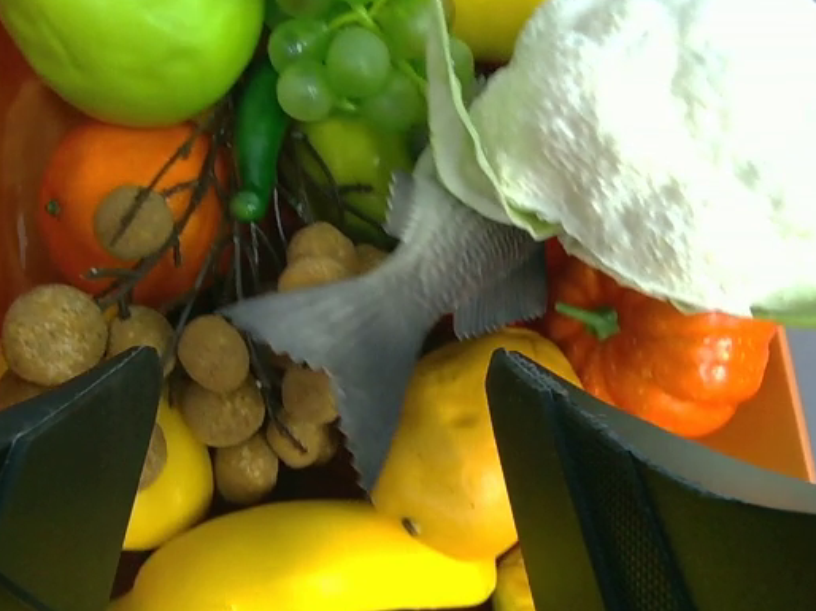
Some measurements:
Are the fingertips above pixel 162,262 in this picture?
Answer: no
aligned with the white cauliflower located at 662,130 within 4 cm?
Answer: no
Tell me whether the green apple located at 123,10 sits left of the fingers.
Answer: yes
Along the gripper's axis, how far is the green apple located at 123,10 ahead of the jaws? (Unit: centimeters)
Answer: 7.7 cm
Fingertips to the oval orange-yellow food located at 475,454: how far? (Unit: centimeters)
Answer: 6.7 cm
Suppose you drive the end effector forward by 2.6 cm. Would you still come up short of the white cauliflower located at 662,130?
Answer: yes
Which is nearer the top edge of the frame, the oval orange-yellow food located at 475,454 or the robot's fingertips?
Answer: the robot's fingertips
